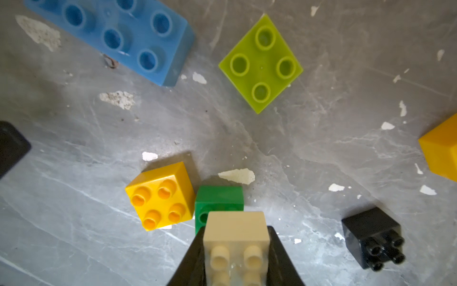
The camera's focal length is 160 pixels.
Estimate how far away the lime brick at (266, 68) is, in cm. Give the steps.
Physical size ~ 3.2 cm
Edges: (240, 40), (285, 88)
Size in the image = sqrt((285 - 240)**2 + (88 - 40)**2) = 66 px
Depth = focal length * physical size / size in the image = 160 * 3.2 / 66 = 7.8 cm
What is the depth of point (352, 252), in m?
0.133
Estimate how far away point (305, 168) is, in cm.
12.2
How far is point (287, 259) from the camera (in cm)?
6.8
